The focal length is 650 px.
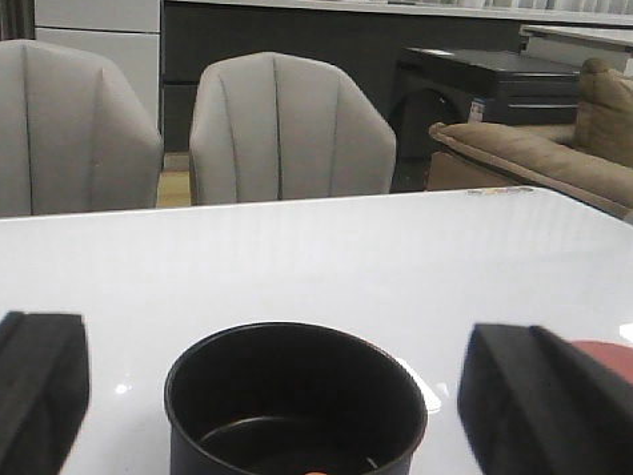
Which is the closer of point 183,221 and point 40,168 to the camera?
point 183,221

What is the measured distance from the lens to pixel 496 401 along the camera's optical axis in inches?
3.72

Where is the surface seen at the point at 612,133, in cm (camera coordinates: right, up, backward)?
(85.8, 30.4, -196.6)

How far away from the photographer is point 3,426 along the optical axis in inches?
2.96

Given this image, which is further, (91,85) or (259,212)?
(91,85)

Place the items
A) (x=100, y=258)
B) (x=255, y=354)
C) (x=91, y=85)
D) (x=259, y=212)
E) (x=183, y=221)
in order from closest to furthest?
(x=255, y=354) → (x=100, y=258) → (x=183, y=221) → (x=259, y=212) → (x=91, y=85)

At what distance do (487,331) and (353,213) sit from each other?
906 millimetres

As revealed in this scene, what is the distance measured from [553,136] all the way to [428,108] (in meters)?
0.423

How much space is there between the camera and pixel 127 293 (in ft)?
2.304

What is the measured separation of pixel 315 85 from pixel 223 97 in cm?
22.5

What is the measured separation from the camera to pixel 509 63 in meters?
2.241

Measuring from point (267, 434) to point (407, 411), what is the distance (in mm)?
126

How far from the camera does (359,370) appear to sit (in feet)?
1.611

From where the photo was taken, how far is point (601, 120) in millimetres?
1987

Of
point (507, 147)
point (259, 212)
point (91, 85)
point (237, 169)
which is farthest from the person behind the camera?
point (507, 147)

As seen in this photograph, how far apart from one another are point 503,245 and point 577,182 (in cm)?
77.3

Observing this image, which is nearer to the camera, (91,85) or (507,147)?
(91,85)

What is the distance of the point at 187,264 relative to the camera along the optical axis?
2.566 ft

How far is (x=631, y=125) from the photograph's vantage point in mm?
1939

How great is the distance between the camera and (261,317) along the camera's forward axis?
68.7cm

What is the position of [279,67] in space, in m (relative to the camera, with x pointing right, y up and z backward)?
(-0.084, 0.387, -1.465)

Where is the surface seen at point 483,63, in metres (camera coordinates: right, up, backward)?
(0.548, 0.577, -2.183)

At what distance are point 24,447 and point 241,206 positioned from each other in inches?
35.90
